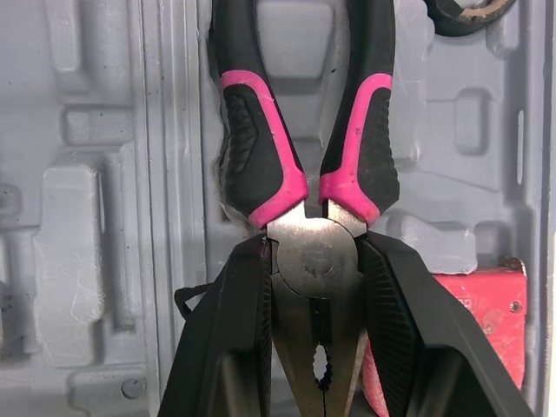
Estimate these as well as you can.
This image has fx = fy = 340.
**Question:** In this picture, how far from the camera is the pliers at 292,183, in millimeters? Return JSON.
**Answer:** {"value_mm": 85}

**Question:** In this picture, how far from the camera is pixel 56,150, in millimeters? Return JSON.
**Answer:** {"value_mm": 109}

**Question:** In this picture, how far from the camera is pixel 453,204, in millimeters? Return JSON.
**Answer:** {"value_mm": 123}

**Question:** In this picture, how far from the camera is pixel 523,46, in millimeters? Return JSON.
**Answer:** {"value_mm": 117}

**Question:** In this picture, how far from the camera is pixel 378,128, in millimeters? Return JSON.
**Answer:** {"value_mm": 87}

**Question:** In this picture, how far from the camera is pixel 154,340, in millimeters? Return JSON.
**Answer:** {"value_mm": 113}

